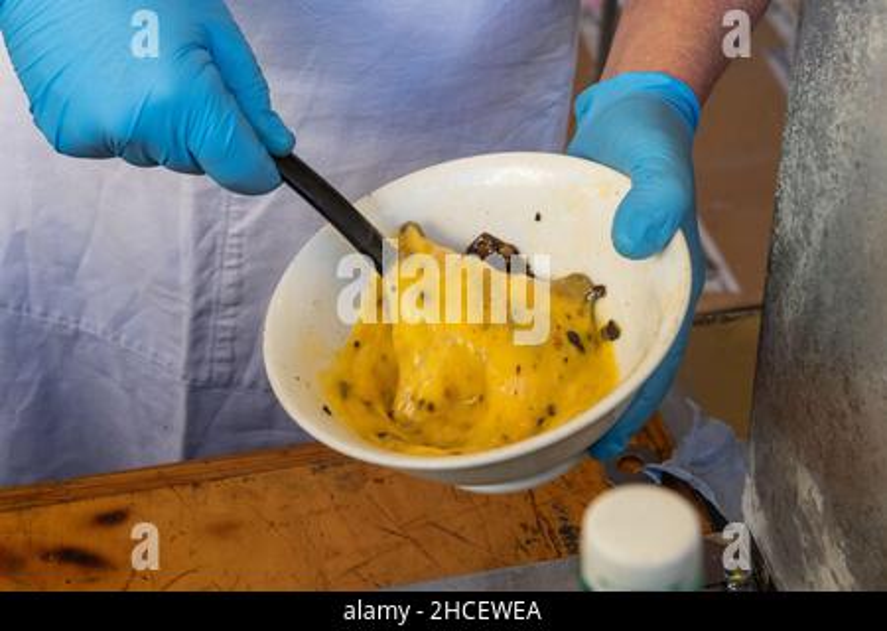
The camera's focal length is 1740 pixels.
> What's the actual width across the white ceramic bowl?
214 millimeters.
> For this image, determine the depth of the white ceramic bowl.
891 millimeters.
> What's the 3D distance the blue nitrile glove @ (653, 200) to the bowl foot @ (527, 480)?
145 millimeters.
